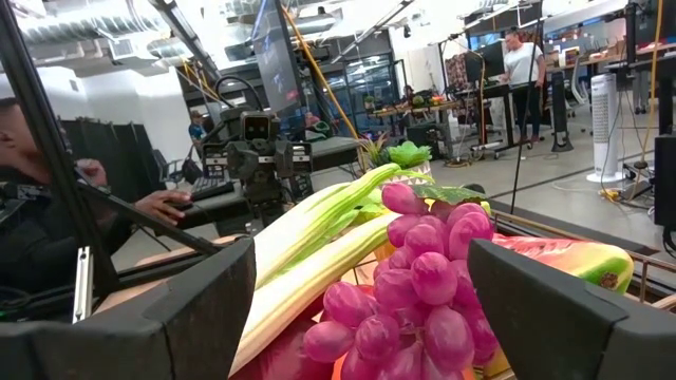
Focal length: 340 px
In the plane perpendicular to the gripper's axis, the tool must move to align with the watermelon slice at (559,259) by 9.9 centimeters right and 3.3 centimeters down.
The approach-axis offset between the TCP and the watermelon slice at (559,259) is 4.9 centimeters.
